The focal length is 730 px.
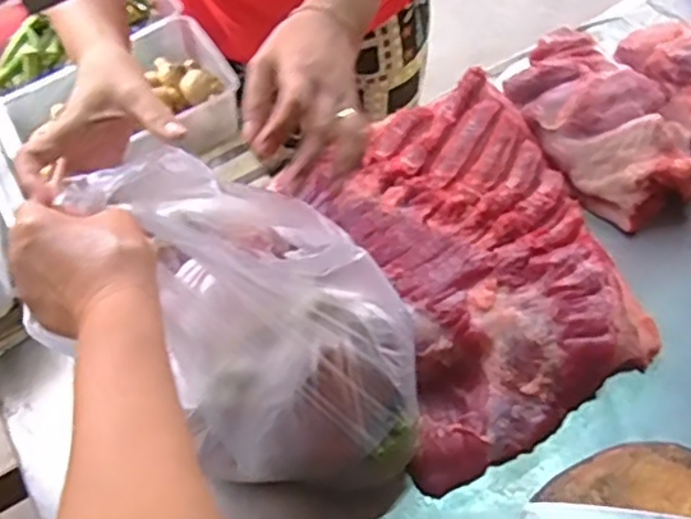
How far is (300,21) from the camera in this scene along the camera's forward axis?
1.766ft

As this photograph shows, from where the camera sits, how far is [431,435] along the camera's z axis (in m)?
0.643

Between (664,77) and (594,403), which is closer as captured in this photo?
(594,403)

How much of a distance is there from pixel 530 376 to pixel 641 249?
0.652ft

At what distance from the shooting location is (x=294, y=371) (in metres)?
0.547

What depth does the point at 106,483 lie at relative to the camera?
308mm

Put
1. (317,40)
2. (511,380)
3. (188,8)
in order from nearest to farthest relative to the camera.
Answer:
(317,40) → (511,380) → (188,8)

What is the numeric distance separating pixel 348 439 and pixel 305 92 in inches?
10.13

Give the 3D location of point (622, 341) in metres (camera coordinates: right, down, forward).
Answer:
(0.252, 0.075, 0.655)

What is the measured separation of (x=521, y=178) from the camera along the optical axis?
0.748 metres

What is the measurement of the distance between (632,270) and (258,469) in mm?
423

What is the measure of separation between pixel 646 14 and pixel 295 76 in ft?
1.988

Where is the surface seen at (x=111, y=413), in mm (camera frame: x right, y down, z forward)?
(-109, 72, 345)

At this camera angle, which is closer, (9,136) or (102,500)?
(102,500)

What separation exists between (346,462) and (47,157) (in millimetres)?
310

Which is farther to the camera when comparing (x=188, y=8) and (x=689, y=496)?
(x=188, y=8)

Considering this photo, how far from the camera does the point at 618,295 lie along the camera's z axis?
68.0 cm

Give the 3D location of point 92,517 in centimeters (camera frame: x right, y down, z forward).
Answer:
(-10.1, 10.3, 29.7)

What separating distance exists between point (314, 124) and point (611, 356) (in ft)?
1.147

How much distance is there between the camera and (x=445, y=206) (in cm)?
73.2

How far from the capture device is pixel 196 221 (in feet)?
2.240

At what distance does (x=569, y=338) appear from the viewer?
2.130ft

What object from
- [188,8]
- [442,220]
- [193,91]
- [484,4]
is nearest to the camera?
[442,220]
